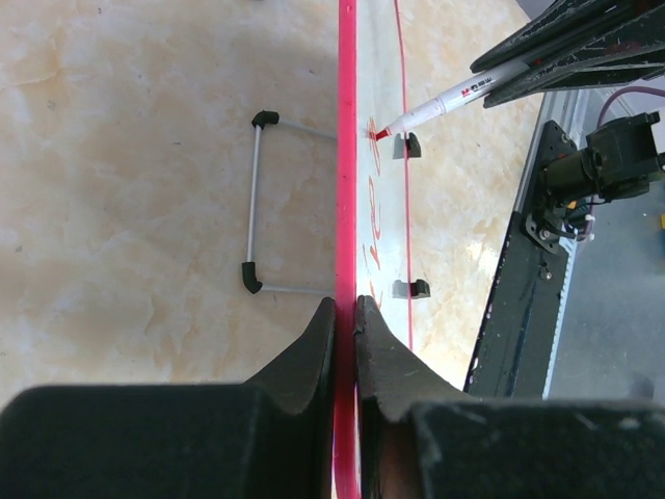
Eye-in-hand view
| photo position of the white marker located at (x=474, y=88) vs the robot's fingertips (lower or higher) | Higher. |
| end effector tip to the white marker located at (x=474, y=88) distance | 0.126 m. |
